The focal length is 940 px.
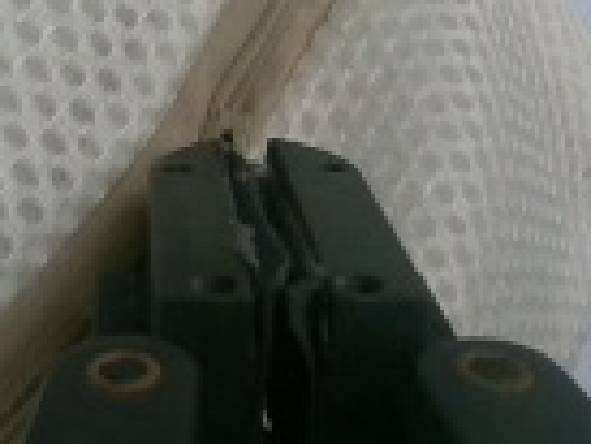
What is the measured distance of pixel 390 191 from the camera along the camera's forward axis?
125 mm

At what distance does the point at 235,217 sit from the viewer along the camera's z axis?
8.6 centimetres

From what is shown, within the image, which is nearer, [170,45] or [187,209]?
[187,209]

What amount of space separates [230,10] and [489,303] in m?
0.052

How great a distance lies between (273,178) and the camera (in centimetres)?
9.6

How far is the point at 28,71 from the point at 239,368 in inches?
1.88

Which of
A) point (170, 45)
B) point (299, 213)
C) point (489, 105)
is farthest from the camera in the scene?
point (489, 105)

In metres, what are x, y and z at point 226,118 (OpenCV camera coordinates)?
(-0.008, -0.012, 0.104)

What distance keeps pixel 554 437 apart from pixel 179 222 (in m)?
0.036

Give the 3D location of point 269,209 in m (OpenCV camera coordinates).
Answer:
(-0.003, -0.001, 0.093)

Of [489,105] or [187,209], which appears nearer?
[187,209]

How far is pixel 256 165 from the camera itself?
0.101 meters

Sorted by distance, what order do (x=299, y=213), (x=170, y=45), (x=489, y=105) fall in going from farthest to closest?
(x=489, y=105) > (x=170, y=45) > (x=299, y=213)

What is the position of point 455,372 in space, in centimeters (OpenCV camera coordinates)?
(1.1, 1.1, 7.1)

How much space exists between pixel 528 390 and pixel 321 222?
0.024 meters

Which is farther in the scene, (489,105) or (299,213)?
(489,105)

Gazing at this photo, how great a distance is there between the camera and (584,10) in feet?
0.558

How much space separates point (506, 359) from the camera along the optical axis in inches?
2.86

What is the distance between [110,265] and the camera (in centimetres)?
9.2

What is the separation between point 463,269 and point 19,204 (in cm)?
5.7

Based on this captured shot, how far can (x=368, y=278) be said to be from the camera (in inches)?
3.03

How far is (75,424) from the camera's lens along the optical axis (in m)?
0.062
